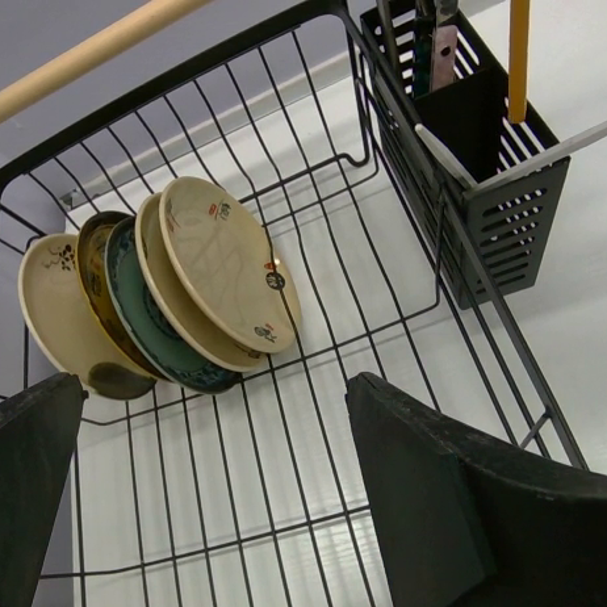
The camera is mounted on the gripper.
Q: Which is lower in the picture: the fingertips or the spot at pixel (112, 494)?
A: the spot at pixel (112, 494)
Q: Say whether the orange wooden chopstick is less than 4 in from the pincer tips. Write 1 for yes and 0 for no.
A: 0
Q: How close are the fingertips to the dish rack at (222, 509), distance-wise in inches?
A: 10.7 in
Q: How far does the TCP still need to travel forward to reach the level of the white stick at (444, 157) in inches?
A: 5.0 in
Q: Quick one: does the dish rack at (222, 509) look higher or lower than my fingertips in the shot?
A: lower
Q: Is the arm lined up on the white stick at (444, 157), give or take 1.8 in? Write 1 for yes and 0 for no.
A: 0
